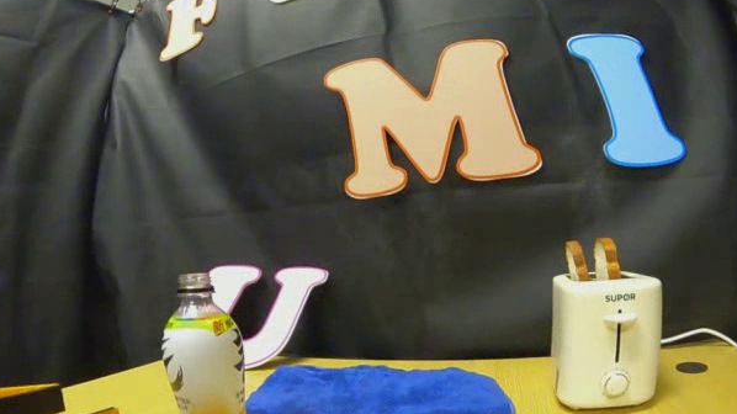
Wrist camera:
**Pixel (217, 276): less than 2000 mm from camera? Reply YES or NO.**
YES

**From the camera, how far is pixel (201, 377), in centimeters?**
24.5 cm

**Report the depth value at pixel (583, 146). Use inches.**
25.9 in

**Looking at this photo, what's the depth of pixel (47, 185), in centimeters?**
87.2 cm

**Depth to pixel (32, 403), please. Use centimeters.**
17.8 cm

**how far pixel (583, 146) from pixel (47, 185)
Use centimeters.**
132.3 cm

